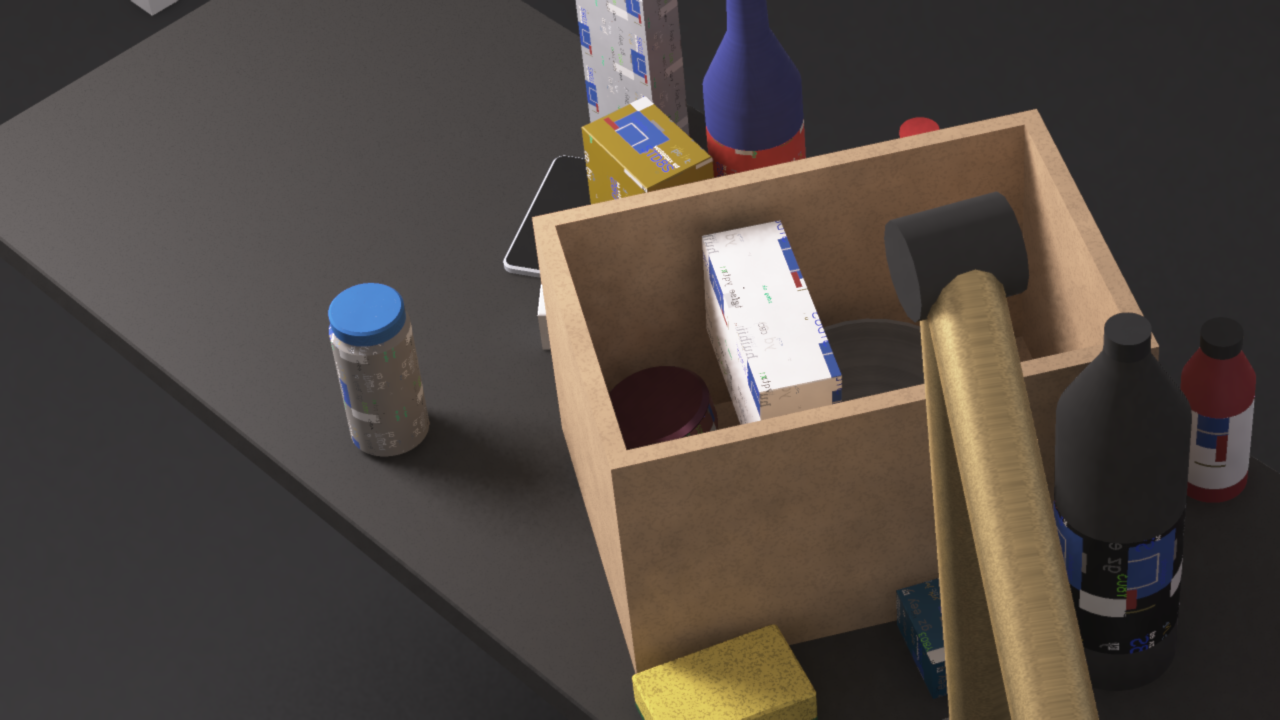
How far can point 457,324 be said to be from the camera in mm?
2424

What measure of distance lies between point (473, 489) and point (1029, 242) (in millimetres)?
459

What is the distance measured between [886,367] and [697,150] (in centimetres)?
21.8

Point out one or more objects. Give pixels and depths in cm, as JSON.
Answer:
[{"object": "bottle", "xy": [1219, 412], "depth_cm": 215.7}]

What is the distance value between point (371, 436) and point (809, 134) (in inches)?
65.69

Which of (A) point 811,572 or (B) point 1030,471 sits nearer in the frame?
(B) point 1030,471

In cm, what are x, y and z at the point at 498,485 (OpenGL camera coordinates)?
(-10.8, -9.5, -229.5)

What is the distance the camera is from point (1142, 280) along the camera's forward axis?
3641 mm

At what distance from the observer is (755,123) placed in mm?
2297

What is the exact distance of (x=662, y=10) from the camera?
244.0 centimetres

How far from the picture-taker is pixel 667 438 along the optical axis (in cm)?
220.7

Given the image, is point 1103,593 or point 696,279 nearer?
point 1103,593

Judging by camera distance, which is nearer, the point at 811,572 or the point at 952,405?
the point at 952,405

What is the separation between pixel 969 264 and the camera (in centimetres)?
167.9

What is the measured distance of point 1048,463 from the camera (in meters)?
2.090

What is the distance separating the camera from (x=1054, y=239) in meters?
2.193

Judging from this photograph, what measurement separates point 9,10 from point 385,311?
2125mm

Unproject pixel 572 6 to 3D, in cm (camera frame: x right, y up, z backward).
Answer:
(-9.2, 48.1, -410.8)
